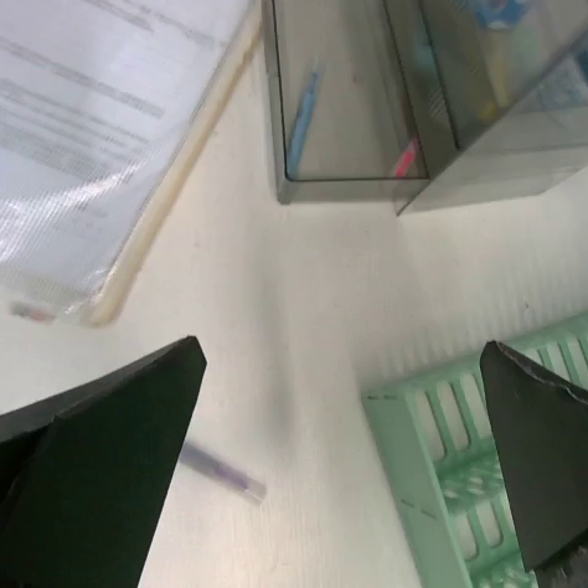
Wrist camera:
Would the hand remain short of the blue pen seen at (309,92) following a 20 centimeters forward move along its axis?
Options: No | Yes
Yes
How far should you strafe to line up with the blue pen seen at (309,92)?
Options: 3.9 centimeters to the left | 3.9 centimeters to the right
3.9 centimeters to the left
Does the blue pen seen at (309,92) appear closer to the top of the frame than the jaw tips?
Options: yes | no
yes
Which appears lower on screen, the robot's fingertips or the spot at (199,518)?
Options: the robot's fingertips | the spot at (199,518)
the spot at (199,518)
